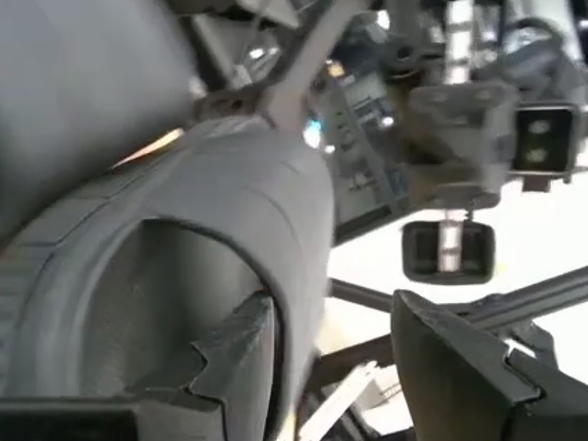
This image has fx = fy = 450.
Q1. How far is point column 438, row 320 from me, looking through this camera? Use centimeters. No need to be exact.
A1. Close to 8 centimeters.

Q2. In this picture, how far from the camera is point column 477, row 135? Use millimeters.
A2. Roughly 263 millimeters.

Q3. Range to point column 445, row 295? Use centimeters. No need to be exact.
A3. Its depth is about 64 centimeters.

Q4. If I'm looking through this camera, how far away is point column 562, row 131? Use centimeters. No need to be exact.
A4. It's about 30 centimeters away.

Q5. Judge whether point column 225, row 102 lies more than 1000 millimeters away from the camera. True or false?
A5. False

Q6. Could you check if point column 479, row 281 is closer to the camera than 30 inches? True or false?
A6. True

